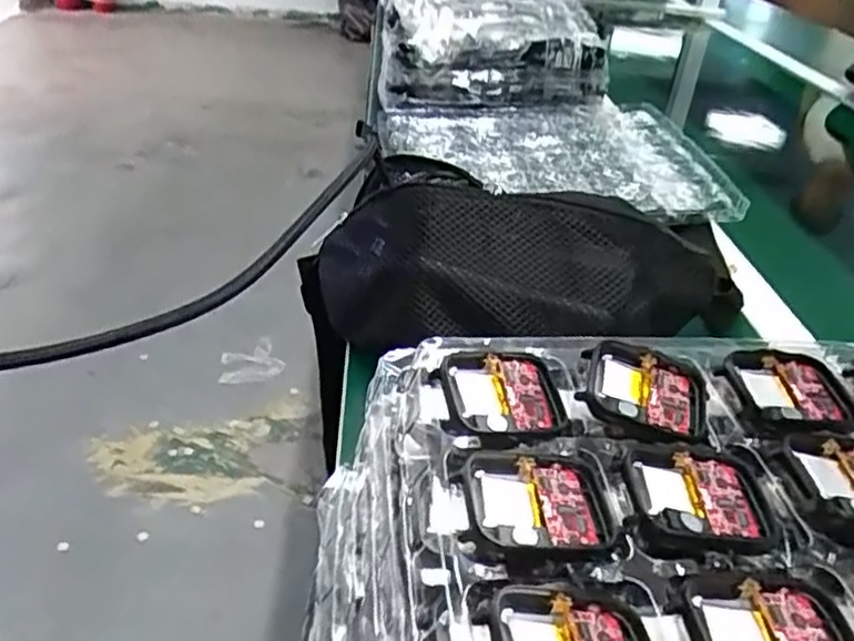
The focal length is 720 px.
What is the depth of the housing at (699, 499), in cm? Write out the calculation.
Opposite edges: (632, 497), (769, 507)
True size: about 4.3 cm
Size in the image = sqrt((769 - 632)^2 + (507 - 497)^2) = 137 px
Distance = focal length * true size / size in the image = 720 * 4.3 / 137 = 22.6 cm
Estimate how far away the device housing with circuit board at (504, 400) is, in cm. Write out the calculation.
Opposite edges: (444, 392), (559, 396)
True size: about 4.2 cm
Size in the image = sqrt((559 - 444)^2 + (396 - 392)^2) = 115 px
Distance = focal length * true size / size in the image = 720 * 4.2 / 115 = 26.3 cm
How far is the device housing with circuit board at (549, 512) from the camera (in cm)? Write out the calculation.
Opposite edges: (468, 499), (610, 512)
True size: about 4.3 cm
Size in the image = sqrt((610 - 468)^2 + (512 - 499)^2) = 143 px
Distance = focal length * true size / size in the image = 720 * 4.3 / 143 = 21.7 cm
